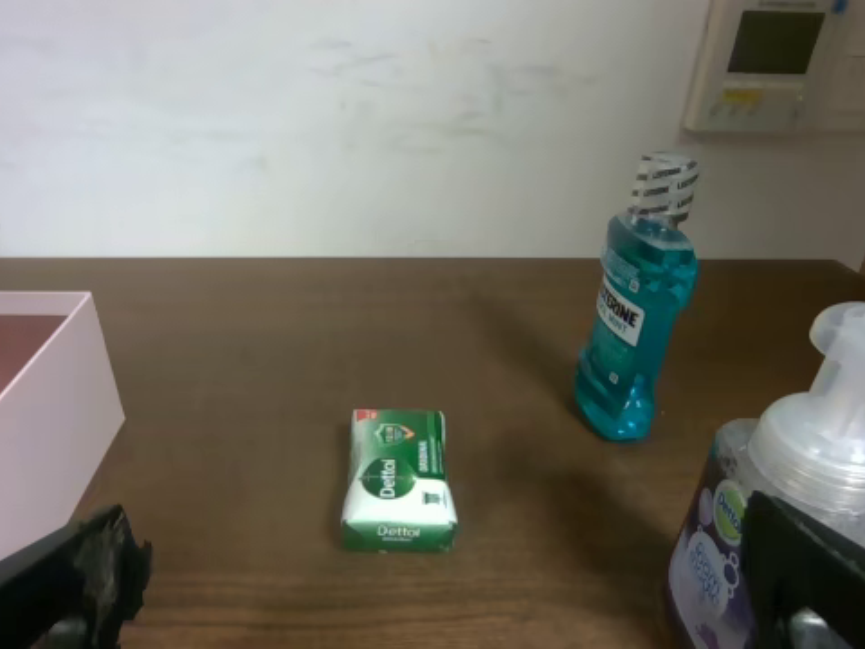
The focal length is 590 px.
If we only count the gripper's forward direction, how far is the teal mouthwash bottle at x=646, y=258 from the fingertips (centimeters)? It's 24.4 centimeters.
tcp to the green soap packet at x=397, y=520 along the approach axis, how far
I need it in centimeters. Around 14.7 centimeters forward.
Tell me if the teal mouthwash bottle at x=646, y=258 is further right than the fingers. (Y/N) Y
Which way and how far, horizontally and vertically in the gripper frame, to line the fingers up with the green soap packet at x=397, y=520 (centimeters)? Go 0.9 centimeters left and 13.4 centimeters down.
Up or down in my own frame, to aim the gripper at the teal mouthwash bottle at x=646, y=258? Move the gripper down.
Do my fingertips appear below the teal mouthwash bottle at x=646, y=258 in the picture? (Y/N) Y.
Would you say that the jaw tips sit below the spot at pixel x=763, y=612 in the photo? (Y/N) N.
